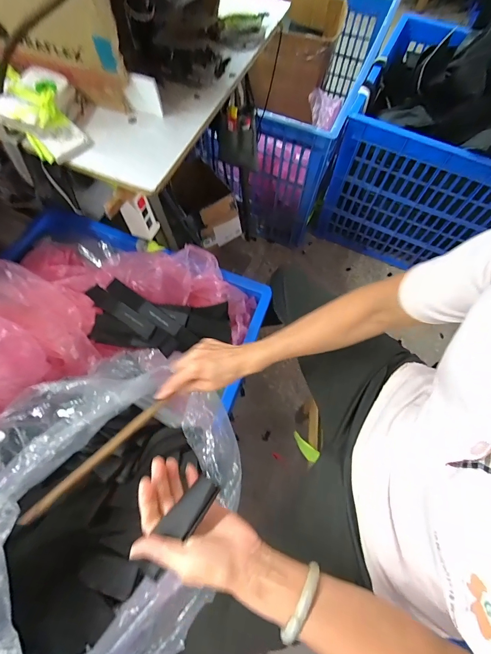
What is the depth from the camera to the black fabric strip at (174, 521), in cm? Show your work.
Edges: (211, 480), (142, 573)
Physical size parallel to the image plane ≈ 12.2 cm
Size in the image = √((211 − 142)² + (573 − 480)²) = 116 px
Focal length ≈ 310 px
Depth = focal length × physical size / size in the image = 310 × 12.2 / 116 = 32.6 cm
